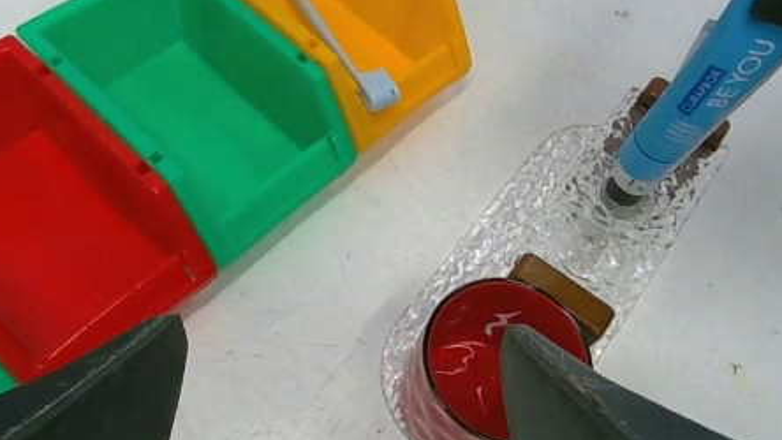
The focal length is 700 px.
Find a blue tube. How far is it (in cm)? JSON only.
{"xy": [744, 48], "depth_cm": 29.6}
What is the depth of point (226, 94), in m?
0.494
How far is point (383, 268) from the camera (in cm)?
45.7
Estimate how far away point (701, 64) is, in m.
0.313
